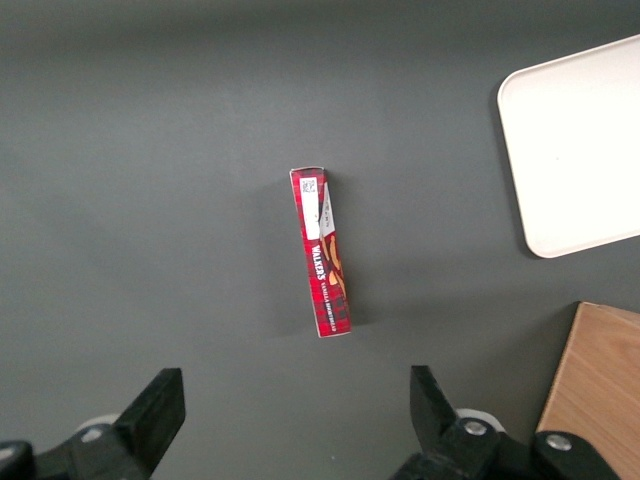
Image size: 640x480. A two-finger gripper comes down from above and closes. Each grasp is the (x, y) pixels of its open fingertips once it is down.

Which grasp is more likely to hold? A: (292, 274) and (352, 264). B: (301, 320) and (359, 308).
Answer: A

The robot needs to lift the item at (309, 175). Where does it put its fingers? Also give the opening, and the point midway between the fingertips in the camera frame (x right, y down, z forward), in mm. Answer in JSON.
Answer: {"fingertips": [[299, 255], [335, 249]], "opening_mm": 46, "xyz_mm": [-7, 9, 490]}

